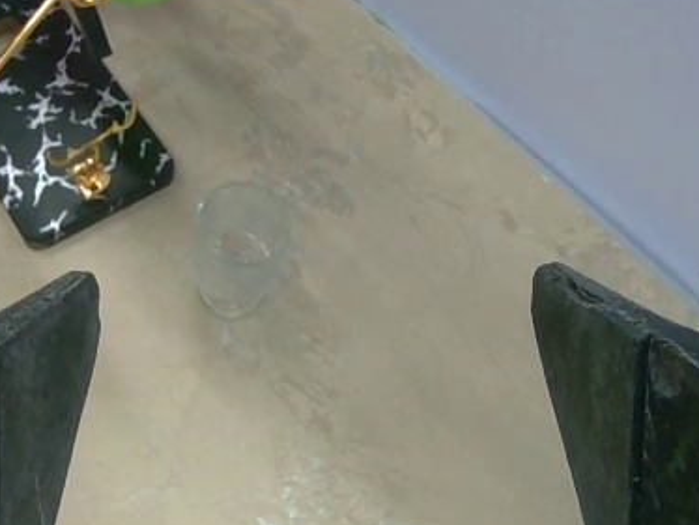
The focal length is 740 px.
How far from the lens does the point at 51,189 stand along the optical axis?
59.2cm

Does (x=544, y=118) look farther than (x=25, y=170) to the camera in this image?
Yes

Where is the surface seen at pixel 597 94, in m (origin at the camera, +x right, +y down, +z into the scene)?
(0.223, -0.152, 0.658)

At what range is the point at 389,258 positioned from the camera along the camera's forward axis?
65.3 cm

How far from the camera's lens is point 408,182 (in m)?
0.69

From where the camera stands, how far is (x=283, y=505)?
21.64 inches

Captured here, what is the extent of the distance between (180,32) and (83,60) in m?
0.11

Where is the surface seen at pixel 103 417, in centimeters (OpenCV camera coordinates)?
(-18.3, 11.5, 54.7)

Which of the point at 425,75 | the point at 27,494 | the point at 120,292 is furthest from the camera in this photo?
the point at 425,75

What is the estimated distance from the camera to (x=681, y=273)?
0.71 meters

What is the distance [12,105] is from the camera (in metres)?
0.62

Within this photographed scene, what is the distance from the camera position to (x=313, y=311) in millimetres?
618

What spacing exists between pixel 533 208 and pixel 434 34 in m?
0.21

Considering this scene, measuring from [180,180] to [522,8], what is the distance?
346mm

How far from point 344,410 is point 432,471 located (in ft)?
0.27

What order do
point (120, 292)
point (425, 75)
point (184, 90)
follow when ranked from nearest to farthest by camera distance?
1. point (120, 292)
2. point (184, 90)
3. point (425, 75)

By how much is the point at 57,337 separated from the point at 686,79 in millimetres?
590

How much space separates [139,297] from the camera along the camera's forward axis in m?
0.59

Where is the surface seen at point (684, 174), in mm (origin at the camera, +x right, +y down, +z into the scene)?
(294, -78, 649)

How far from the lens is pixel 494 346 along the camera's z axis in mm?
639

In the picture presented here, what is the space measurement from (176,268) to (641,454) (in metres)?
0.54

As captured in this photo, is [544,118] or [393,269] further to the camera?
[544,118]

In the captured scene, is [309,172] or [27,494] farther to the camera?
[309,172]
